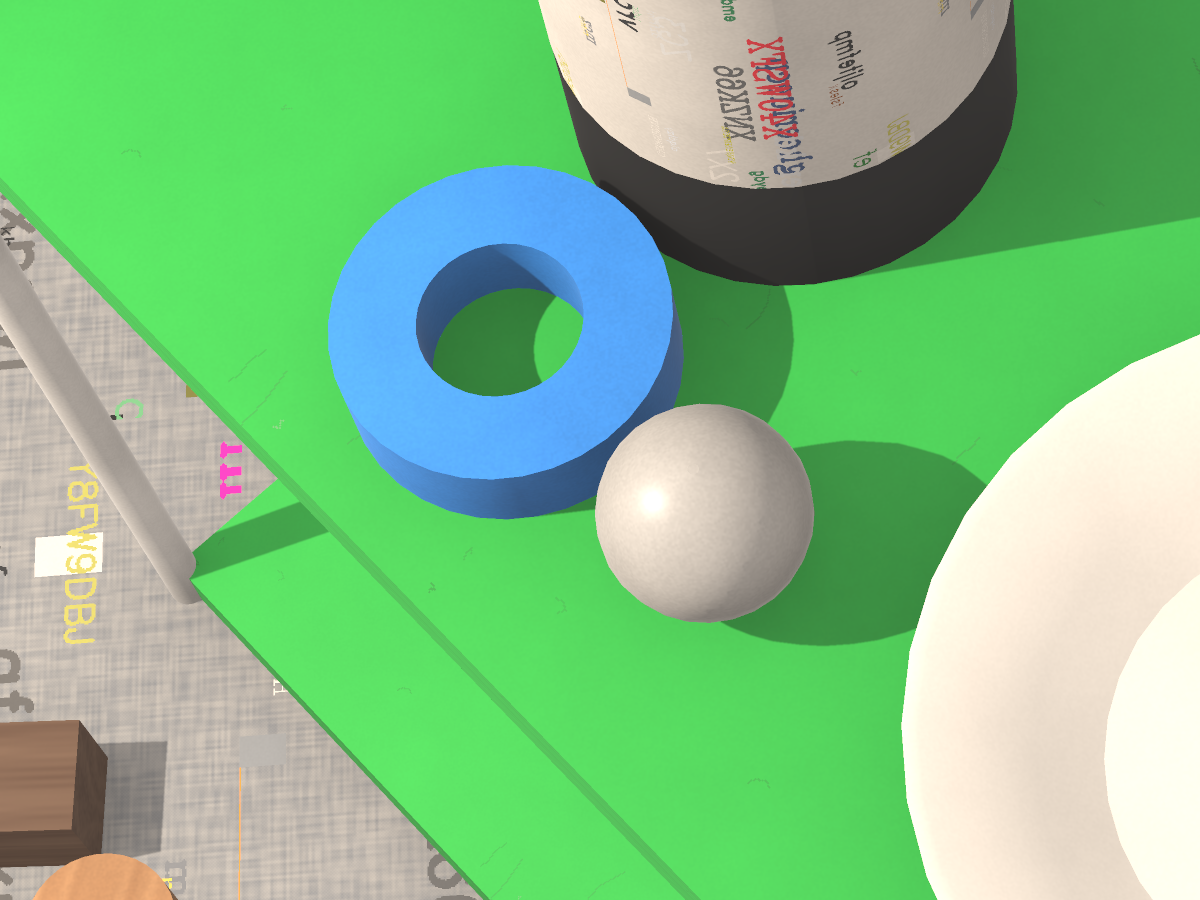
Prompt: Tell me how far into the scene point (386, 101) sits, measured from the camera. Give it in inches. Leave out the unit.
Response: 28.8

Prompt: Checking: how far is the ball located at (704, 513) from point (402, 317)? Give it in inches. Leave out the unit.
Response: 3.2

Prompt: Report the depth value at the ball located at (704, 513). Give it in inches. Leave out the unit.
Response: 25.3

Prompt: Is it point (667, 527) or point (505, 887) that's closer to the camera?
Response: point (667, 527)

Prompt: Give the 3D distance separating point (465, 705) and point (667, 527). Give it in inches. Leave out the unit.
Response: 14.8

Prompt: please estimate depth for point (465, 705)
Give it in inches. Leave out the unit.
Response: 39.9

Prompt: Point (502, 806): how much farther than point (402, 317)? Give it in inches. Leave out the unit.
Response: 12.2

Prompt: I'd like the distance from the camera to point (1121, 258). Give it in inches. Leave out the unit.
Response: 27.4

